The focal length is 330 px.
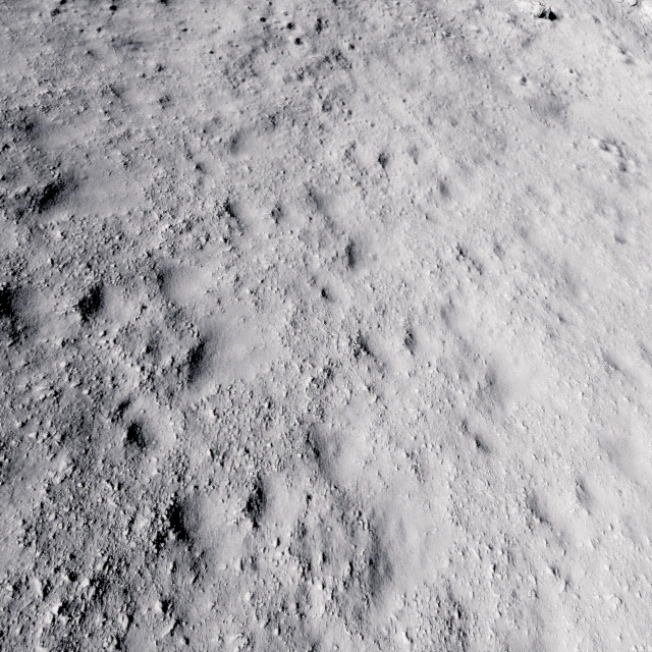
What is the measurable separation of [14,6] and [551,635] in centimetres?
1647

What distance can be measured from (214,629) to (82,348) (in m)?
4.21

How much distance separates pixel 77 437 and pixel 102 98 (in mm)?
7468

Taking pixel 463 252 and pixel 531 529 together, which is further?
pixel 463 252

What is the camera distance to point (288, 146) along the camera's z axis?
28.5 feet

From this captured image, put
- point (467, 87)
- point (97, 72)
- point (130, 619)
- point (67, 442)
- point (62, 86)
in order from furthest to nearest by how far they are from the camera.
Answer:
point (467, 87) > point (97, 72) > point (62, 86) > point (67, 442) > point (130, 619)

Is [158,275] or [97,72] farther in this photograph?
[97,72]

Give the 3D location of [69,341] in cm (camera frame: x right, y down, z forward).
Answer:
(-389, 24, 495)

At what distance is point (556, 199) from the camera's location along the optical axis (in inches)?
405

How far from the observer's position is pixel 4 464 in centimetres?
404

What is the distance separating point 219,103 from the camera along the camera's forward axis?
8.65 metres

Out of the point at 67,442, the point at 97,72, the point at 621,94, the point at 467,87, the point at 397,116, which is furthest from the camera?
the point at 621,94

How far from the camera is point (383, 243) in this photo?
795 cm

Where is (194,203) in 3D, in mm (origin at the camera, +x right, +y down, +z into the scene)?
(-2789, -2595, 6891)

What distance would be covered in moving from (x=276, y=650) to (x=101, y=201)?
303 inches

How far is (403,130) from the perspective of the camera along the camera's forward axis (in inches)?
417

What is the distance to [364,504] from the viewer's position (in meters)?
5.14

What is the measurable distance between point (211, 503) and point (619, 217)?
44.6ft

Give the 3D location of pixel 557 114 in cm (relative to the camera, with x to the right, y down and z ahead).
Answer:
(929, -847, 1306)

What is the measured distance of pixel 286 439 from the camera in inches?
208

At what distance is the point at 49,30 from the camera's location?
25.4 feet

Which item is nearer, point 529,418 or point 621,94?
point 529,418

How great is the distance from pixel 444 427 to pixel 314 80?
1119 centimetres
